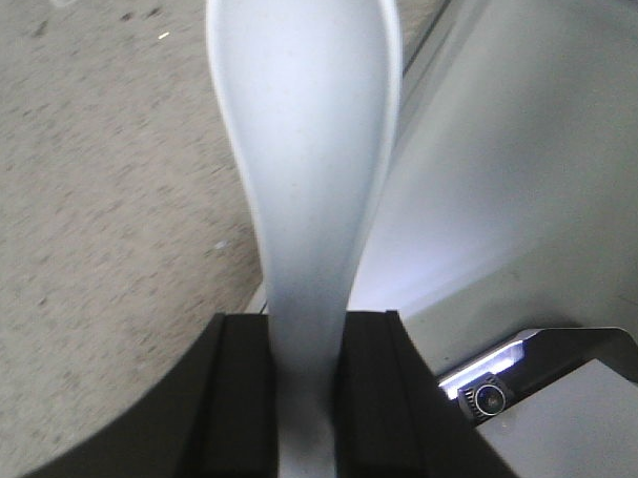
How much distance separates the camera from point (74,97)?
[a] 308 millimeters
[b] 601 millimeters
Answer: [a]
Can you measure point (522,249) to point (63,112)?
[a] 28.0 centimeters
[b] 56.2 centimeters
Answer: [a]
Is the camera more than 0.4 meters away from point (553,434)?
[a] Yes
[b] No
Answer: [b]
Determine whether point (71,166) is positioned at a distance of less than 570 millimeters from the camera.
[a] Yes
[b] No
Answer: [a]
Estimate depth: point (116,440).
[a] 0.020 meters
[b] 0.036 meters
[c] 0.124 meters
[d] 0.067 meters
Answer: [d]
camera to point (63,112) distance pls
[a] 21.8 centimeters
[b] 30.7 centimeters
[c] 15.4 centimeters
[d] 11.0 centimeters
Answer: [b]
